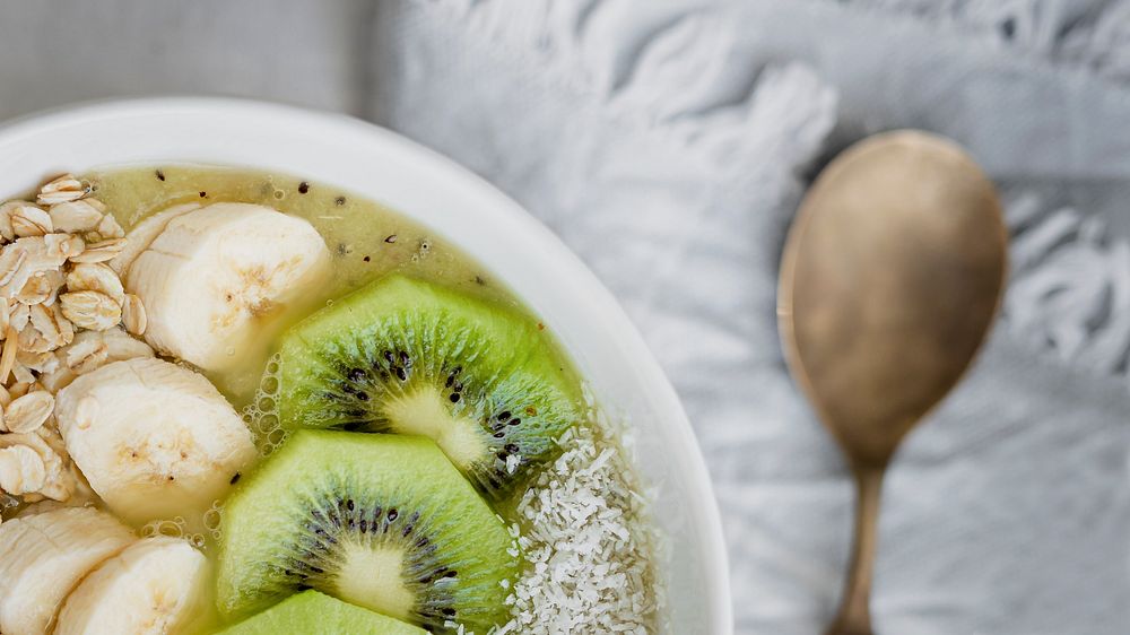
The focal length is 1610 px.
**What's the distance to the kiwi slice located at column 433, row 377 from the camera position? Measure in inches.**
9.7 inches.

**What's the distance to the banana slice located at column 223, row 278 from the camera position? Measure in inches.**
9.3 inches.

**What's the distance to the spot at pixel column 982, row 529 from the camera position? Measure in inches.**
11.2 inches.

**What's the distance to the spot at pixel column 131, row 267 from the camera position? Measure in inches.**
9.4 inches.

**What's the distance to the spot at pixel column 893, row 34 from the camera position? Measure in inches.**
11.2 inches.

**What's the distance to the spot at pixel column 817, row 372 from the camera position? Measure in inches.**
11.0 inches.

